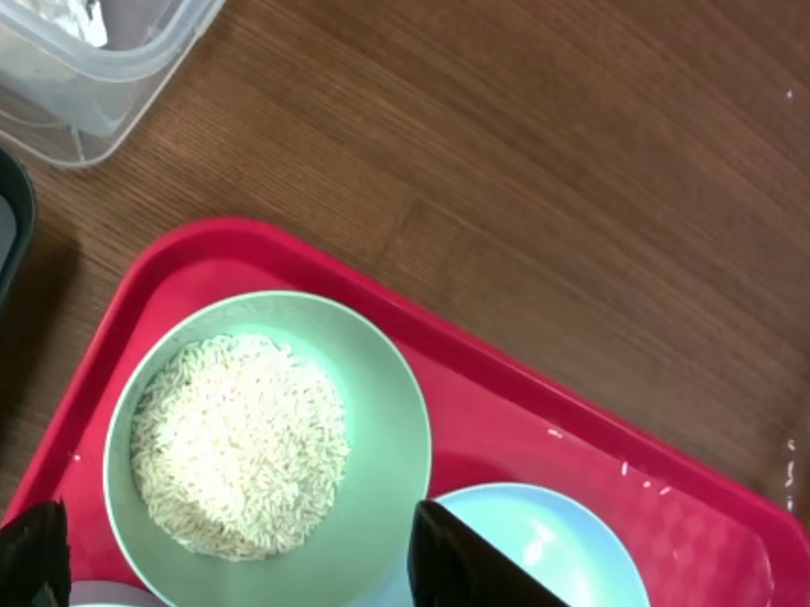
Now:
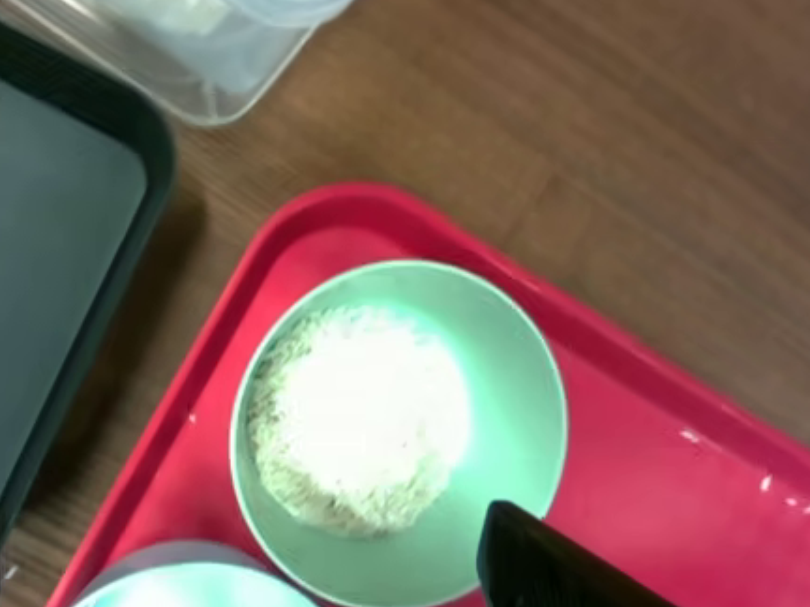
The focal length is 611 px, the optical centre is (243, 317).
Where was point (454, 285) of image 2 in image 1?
[324, 311]
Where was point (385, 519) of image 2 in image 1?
[275, 541]
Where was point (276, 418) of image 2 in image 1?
[159, 451]
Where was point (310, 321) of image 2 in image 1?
[188, 352]
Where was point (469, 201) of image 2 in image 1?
[337, 228]
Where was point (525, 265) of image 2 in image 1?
[394, 285]
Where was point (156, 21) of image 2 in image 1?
[14, 72]
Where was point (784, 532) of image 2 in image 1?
[644, 513]
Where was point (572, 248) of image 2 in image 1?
[437, 266]
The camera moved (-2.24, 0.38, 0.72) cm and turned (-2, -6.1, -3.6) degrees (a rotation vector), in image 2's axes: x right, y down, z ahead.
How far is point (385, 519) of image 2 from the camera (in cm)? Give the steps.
Same point in image 1: (275, 541)
Lens distortion: small
Corrected for the turn = (275, 541) rotated by (2, 6.1, 3.6) degrees = (326, 523)
Disparity in x = 326 - 385 = -59 px
Pixels from centre = 326 - 243 = 83 px
Depth = (focal length * move right - pixels from centre * move ahead) / disparity = (611 * (-2.24) - 83 * 0.72) / (-59) = (-1368.64 - 59.76) / (-59) = -1428.4 / (-59) = 24.2 cm
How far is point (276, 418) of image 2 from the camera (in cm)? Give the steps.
Same point in image 1: (159, 451)
Lens distortion: small
Corrected for the turn = (159, 451) rotated by (2, 6.1, 3.6) degrees = (217, 424)
Disparity in x = 217 - 276 = -59 px
Pixels from centre = 217 - 243 = -26 px
Depth = (focal length * move right - pixels from centre * move ahead) / disparity = (611 * (-2.24) - (-26) * 0.72) / (-59) = (-1368.64 - (-18.72)) / (-59) = -1349.92 / (-59) = 22.9 cm
